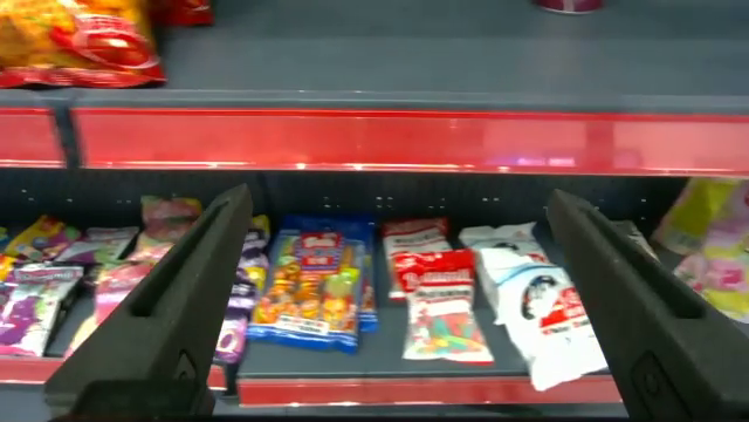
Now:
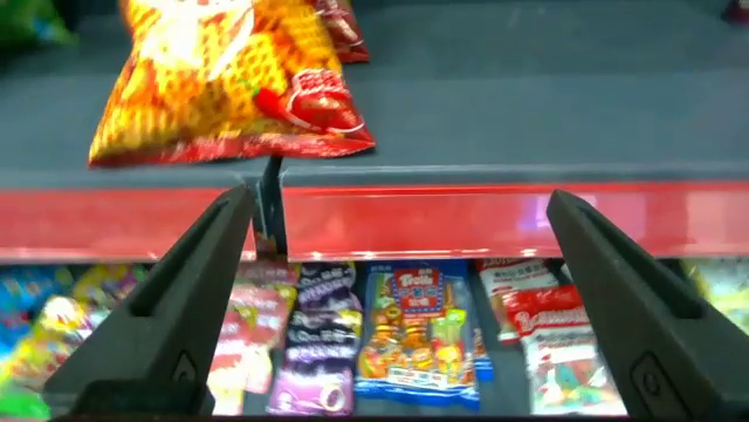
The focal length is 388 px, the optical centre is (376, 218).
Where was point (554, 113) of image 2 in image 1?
[327, 60]
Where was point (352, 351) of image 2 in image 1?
[252, 302]
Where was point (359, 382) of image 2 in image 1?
[251, 327]
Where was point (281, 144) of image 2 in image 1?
[81, 76]
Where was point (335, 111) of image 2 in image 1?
[122, 50]
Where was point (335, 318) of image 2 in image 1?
[242, 274]
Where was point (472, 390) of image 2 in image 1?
[350, 337]
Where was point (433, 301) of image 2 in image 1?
[330, 260]
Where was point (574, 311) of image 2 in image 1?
[457, 272]
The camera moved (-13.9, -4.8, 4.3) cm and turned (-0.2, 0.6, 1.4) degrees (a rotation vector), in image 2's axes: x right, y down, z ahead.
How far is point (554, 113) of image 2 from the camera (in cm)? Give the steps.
In image 1: (327, 60)
Lens distortion: small
Without the rotation = (327, 60) rotated by (0.2, -0.6, -1.4) degrees = (319, 59)
Parallax in x = 319 - 554 = -235 px
Pixels from centre = 319 - 376 = -57 px
Depth = (focal length * move right - pixels from centre * move ahead) / parallax = (388 * (-13.9) - (-57) * 4.3) / (-235) = (-5393.2 - (-245.1)) / (-235) = -5148.1 / (-235) = 21.9 cm
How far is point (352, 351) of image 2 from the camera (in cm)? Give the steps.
In image 1: (252, 302)
Lens distortion: small
Without the rotation = (252, 302) rotated by (0.2, -0.6, -1.4) degrees = (250, 304)
Parallax in x = 250 - 352 = -102 px
Pixels from centre = 250 - 376 = -126 px
Depth = (focal length * move right - pixels from centre * move ahead) / parallax = (388 * (-13.9) - (-126) * 4.3) / (-102) = (-5393.2 - (-541.8)) / (-102) = -4851.4 / (-102) = 47.6 cm
